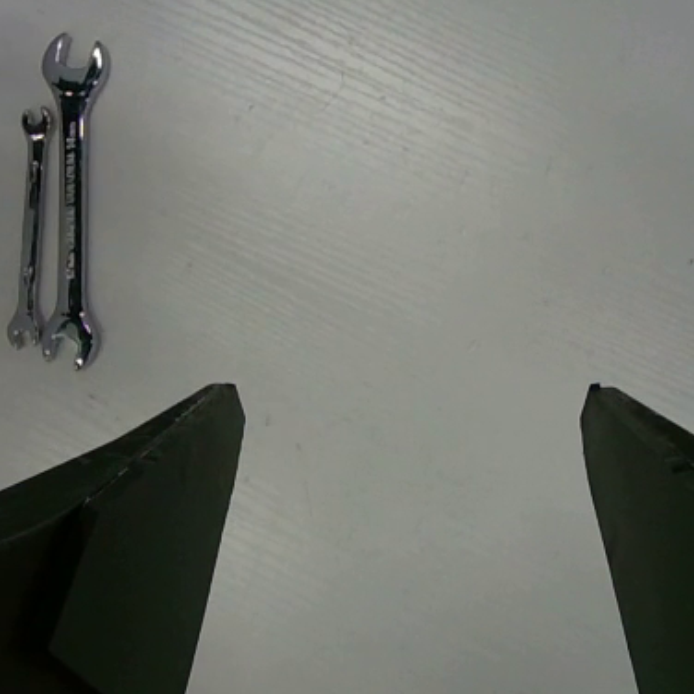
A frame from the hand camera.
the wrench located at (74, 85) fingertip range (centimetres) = 26
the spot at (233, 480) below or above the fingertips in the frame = below
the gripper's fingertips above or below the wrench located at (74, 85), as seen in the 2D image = below
